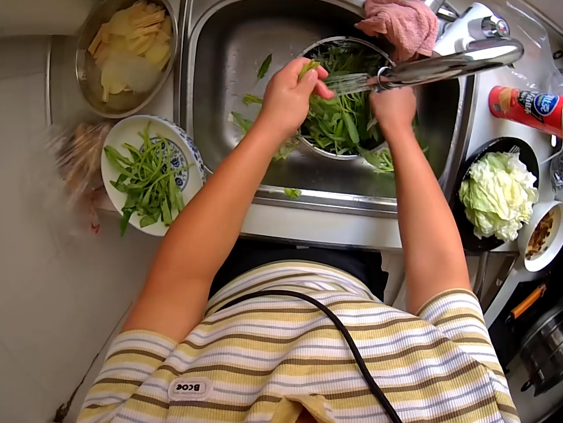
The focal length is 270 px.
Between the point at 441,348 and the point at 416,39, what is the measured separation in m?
0.399

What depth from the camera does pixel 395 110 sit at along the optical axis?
1.252 feet

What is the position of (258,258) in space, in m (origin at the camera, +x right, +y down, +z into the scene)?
(-0.045, 0.092, 0.512)

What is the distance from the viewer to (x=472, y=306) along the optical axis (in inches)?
8.49

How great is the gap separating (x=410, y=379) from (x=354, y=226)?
37.7 cm

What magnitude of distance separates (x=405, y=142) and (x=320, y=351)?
316 millimetres

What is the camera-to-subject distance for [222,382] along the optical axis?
179 millimetres

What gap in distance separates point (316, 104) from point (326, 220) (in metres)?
0.231

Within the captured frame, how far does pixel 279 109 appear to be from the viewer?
30.8 centimetres

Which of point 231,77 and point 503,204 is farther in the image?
point 231,77

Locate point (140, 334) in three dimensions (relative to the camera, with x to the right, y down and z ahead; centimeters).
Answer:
(-13.8, 12.2, 21.7)

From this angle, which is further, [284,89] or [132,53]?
[132,53]

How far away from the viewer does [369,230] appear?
52.6cm

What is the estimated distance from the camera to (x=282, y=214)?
52.8 centimetres

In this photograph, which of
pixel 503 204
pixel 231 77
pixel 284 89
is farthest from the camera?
pixel 231 77

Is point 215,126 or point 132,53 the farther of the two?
point 215,126

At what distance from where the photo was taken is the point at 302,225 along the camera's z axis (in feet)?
1.748

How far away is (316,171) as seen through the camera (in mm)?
607

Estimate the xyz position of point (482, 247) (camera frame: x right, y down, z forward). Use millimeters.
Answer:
(473, 93, 497)

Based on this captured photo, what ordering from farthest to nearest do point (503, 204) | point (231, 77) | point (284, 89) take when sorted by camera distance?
point (231, 77), point (503, 204), point (284, 89)

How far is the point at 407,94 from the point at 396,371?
40.2cm

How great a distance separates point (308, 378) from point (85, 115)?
1.977ft

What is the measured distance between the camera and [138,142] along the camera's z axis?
47.3 centimetres
